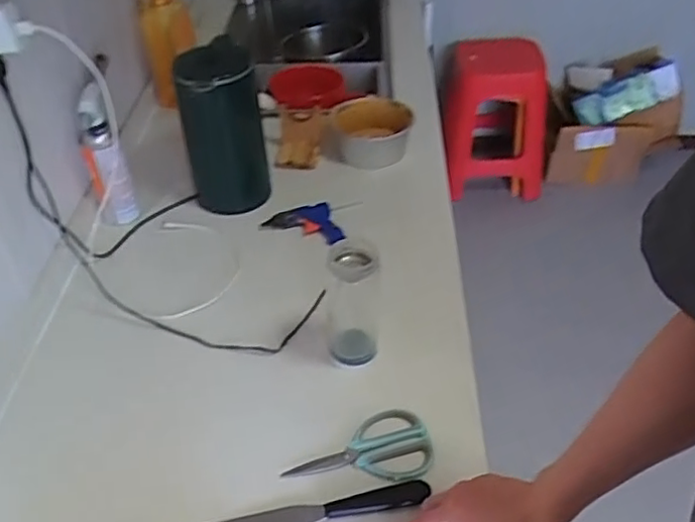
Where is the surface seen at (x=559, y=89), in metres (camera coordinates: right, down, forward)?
(0.803, -0.648, 2.557)

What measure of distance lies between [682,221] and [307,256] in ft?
2.402

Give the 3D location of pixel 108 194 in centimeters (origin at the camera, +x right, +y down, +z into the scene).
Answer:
(-40.5, -11.2, 108.7)

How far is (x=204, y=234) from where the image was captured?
1.098 meters

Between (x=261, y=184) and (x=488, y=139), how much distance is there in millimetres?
1435

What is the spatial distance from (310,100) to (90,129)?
23.41 inches

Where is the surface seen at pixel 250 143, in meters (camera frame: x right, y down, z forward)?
(-0.203, -0.242, 1.359)

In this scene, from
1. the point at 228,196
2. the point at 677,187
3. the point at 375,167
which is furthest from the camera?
the point at 228,196

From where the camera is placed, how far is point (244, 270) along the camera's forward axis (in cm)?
105.5

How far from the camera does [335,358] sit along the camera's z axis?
2.881 feet

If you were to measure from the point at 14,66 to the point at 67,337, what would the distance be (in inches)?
15.30

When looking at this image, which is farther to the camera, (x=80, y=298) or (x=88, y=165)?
(x=88, y=165)

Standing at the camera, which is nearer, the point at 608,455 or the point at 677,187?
the point at 677,187

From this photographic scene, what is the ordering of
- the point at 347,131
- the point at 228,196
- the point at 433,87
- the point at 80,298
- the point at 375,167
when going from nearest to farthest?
the point at 80,298 → the point at 375,167 → the point at 347,131 → the point at 228,196 → the point at 433,87

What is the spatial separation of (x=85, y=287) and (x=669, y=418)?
0.803m

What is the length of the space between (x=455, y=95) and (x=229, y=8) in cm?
94.5

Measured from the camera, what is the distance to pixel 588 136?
2.547 m

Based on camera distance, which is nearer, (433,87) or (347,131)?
(347,131)

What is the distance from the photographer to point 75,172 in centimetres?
108.6

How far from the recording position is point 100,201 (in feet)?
3.598

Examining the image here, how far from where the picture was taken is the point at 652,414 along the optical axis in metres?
0.508

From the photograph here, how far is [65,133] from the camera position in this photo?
1014 millimetres

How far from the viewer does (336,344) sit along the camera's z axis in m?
0.884
